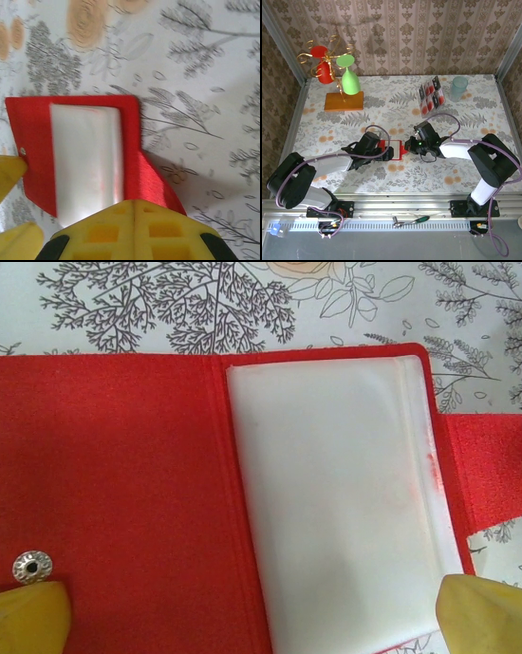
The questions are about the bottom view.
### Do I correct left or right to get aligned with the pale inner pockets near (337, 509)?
right

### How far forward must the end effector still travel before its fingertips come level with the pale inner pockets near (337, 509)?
about 4.0 centimetres

